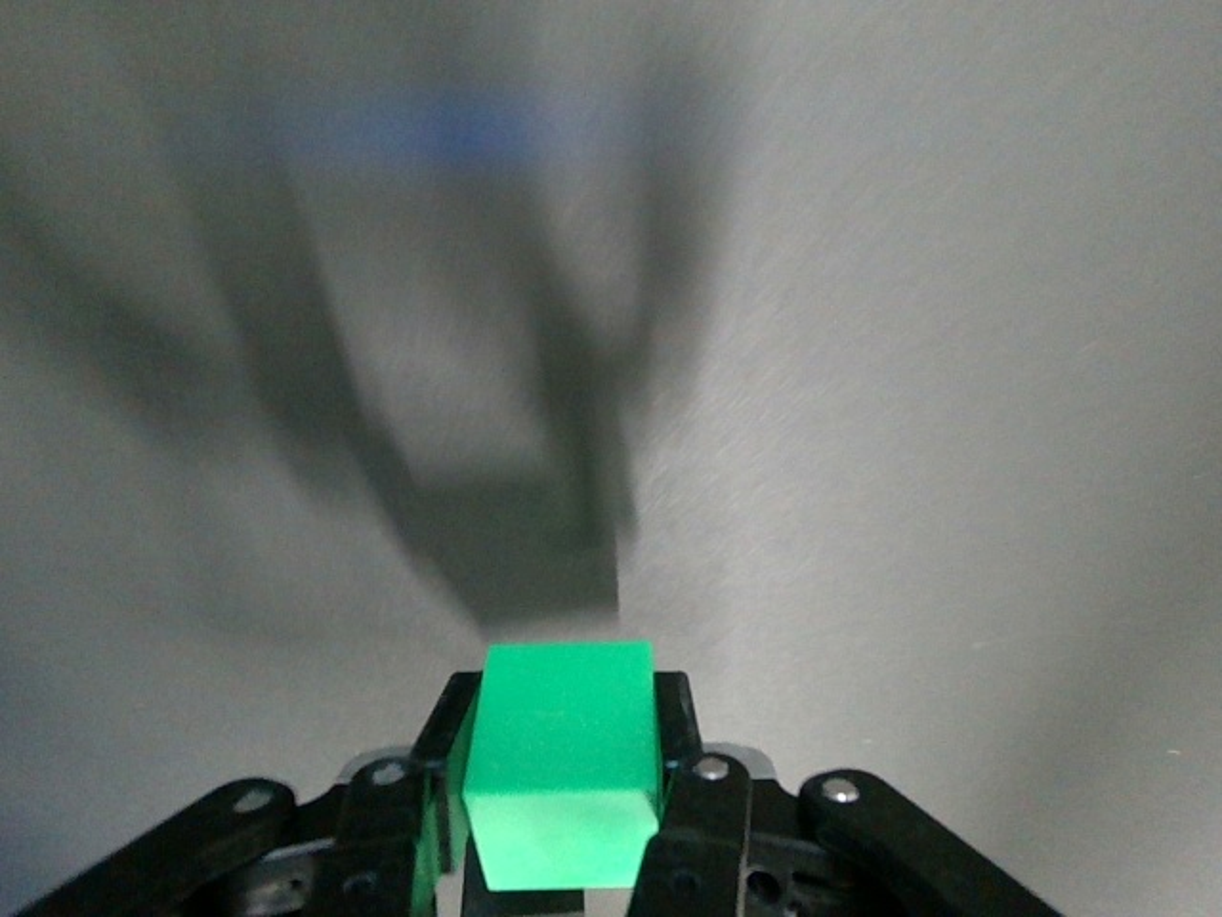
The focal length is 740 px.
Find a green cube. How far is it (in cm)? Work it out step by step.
Position in the image: (566, 763)
Edges: (466, 765), (659, 765)
Apparent span = 659 - 466 = 193 px
True span ≈ 3.3 cm
Depth = focal length × true span / apparent span = 740 × 3.3 / 193 = 12.7 cm
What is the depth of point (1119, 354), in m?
0.147
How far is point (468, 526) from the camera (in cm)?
16.0
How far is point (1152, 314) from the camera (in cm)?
14.2
